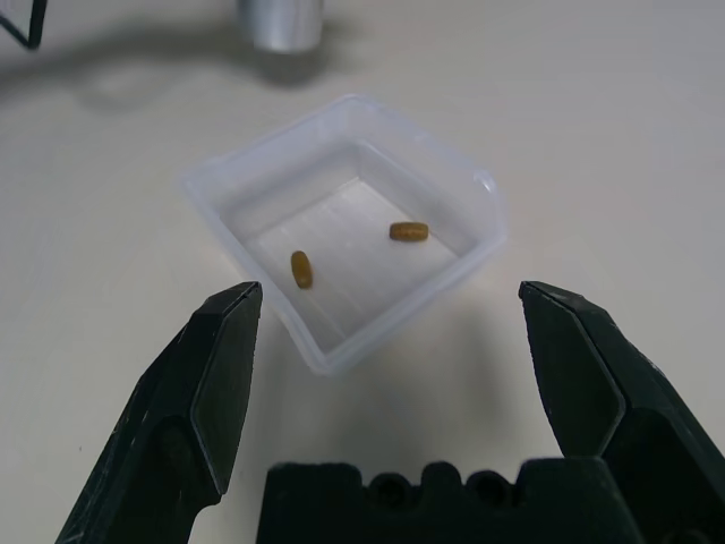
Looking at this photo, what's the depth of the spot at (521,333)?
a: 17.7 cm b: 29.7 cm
a: 17.7 cm
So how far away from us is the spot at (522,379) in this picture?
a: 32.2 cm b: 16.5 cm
b: 16.5 cm
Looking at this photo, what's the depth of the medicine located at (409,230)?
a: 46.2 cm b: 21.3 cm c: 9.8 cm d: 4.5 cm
b: 21.3 cm
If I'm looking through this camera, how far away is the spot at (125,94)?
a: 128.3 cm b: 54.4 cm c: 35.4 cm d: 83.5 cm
c: 35.4 cm
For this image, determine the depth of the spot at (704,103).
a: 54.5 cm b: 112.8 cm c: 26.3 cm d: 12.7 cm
c: 26.3 cm
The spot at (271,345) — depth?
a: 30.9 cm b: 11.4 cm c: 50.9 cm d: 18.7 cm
d: 18.7 cm
